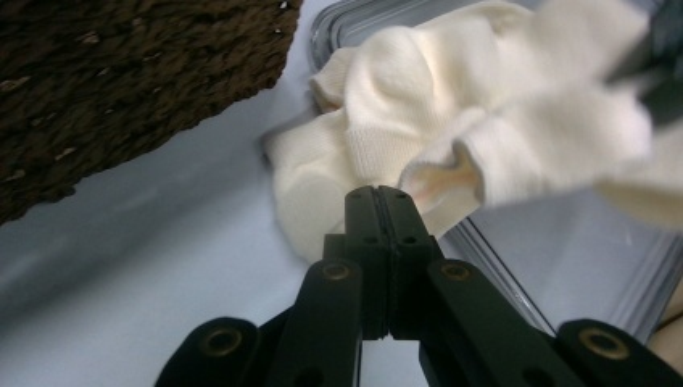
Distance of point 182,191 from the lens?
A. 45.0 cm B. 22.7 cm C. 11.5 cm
C. 11.5 cm
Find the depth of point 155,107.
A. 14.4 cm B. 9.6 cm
B. 9.6 cm
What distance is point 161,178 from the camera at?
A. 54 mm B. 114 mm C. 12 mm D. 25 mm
B. 114 mm
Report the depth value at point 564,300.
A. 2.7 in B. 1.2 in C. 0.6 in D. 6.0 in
D. 6.0 in
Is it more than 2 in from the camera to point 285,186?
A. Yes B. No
A. Yes
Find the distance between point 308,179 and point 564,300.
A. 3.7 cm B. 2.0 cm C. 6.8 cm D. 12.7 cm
D. 12.7 cm
